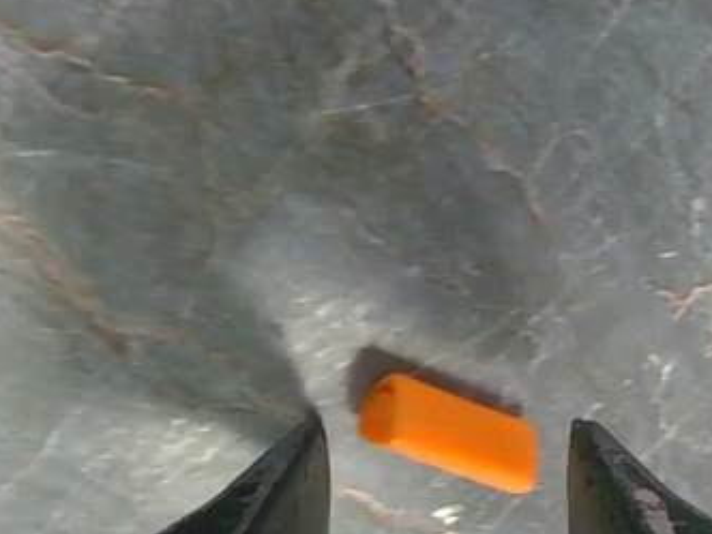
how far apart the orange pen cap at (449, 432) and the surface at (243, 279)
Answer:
Around 4.3 centimeters.
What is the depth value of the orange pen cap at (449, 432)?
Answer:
Around 14.9 centimeters.
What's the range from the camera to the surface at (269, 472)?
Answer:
Around 11.9 centimeters.
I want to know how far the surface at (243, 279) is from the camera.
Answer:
Around 13.2 centimeters.
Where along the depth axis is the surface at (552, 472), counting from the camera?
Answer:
Around 17.0 centimeters.
